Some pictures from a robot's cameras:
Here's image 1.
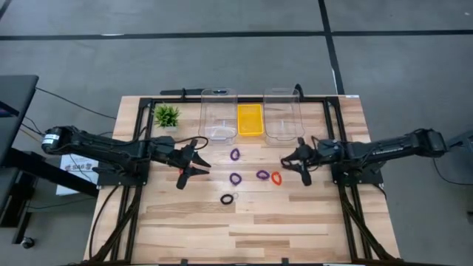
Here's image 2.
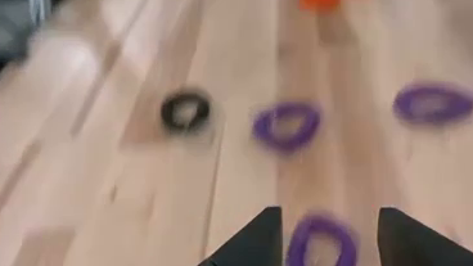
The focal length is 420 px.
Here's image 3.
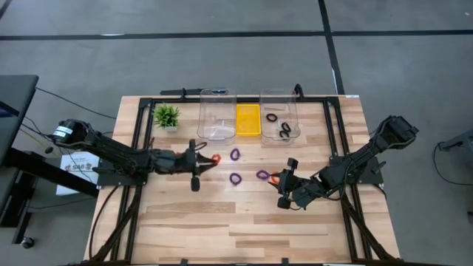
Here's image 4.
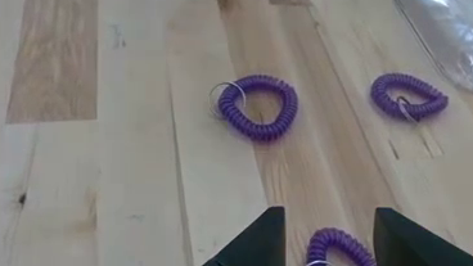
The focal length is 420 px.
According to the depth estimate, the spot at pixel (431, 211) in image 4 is 23.3 centimeters from the camera.
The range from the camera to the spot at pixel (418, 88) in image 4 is 29.3 centimeters.
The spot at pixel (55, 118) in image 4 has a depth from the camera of 24.6 centimeters.
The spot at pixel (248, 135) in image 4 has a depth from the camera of 25.2 centimeters.
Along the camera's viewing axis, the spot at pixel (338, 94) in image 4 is 28.7 centimeters out.
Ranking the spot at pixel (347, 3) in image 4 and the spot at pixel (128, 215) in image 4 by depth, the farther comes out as the spot at pixel (347, 3) in image 4.
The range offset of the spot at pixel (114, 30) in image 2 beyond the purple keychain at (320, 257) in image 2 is 30.2 centimeters.
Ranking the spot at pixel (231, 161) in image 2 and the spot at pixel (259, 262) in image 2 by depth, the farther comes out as the spot at pixel (231, 161) in image 2.
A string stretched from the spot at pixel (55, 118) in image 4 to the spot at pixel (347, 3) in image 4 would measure 25.2 centimeters.
